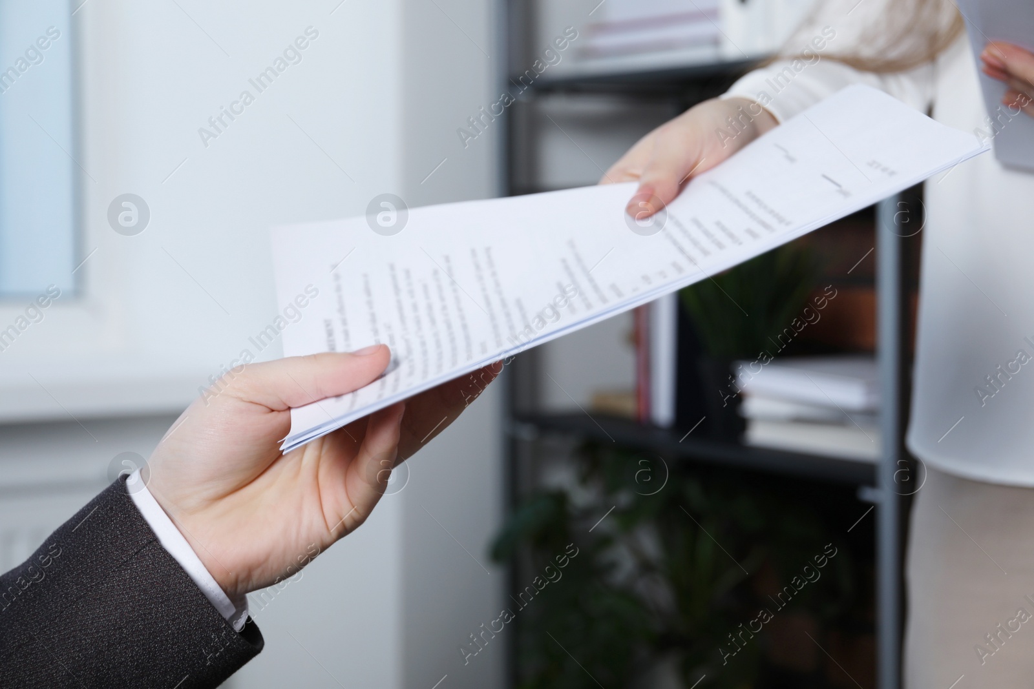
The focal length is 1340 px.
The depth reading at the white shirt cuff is 53 cm.
